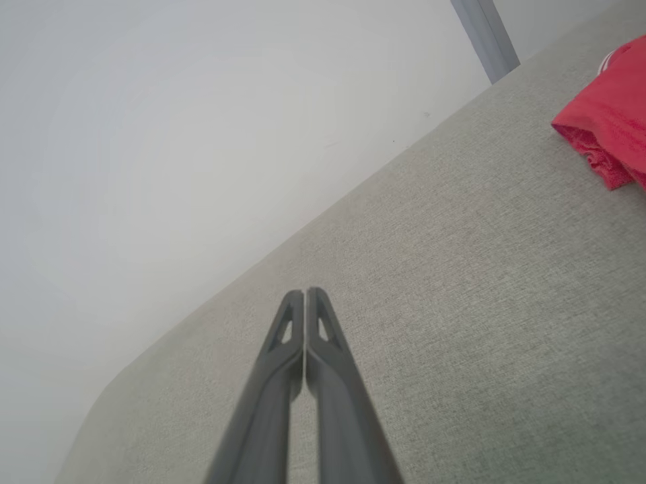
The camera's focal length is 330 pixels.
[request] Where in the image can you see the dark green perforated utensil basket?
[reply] not in view
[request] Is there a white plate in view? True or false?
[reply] false
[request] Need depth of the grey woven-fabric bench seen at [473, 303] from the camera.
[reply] 21.2 centimeters
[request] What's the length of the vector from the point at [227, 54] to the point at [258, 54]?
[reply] 4.7 centimeters
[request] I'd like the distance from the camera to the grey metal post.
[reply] 54.6 centimeters
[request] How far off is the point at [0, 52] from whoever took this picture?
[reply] 42.2 centimeters
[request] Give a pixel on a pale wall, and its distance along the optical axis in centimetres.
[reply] [69, 134], 51.1 centimeters
